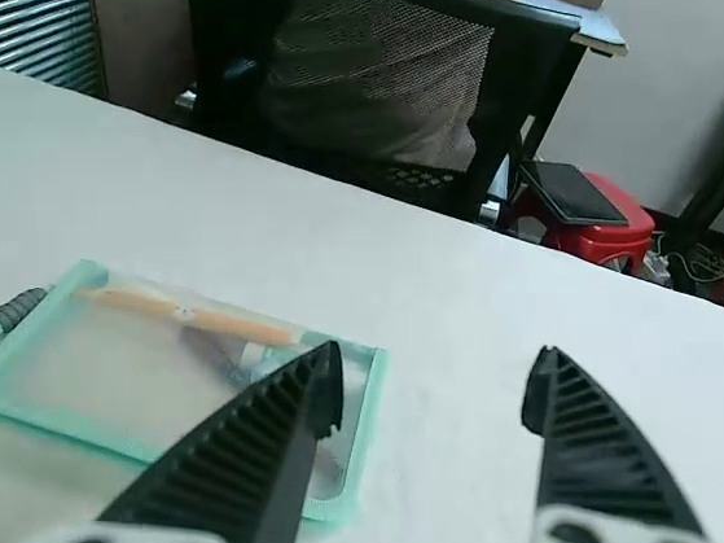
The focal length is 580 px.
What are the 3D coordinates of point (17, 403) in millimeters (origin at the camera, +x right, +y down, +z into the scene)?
(-187, 72, 325)

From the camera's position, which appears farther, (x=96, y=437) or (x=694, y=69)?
(x=694, y=69)

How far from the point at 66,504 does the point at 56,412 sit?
5.5 cm

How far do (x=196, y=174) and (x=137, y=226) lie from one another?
0.283 ft

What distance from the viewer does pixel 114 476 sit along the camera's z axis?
0.311 m

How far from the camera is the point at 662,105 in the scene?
2.024 metres

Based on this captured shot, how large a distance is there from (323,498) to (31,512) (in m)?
0.144

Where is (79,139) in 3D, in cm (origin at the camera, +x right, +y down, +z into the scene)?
(-24.2, -11.3, 51.3)

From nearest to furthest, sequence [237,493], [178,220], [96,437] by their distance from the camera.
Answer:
[237,493] < [96,437] < [178,220]

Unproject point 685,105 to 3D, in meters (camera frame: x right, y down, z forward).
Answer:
(1.132, -0.580, 2.012)

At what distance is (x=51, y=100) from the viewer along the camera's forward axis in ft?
1.802

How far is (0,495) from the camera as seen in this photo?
0.946ft

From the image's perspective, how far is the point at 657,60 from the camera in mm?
1937

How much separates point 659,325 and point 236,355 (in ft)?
1.242

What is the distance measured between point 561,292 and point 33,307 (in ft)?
1.357

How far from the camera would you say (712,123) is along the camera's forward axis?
79.84 inches

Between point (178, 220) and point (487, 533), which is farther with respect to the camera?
point (178, 220)

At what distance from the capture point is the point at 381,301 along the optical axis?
0.457 m

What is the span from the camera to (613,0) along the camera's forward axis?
1.842 m

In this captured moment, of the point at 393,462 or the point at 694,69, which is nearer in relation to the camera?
the point at 393,462

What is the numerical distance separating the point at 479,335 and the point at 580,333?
0.097m

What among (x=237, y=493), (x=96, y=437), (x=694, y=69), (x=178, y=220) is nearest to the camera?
(x=237, y=493)

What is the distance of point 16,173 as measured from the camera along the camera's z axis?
18.20 inches
